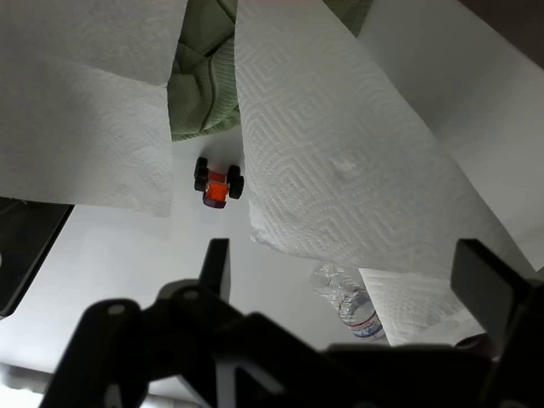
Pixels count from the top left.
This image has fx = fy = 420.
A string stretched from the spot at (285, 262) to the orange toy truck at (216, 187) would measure 20.1 cm.
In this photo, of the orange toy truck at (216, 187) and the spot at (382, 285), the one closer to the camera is the spot at (382, 285).
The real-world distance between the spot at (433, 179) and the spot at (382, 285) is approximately 8.3 cm.
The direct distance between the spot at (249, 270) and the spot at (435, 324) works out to 36.1 cm.
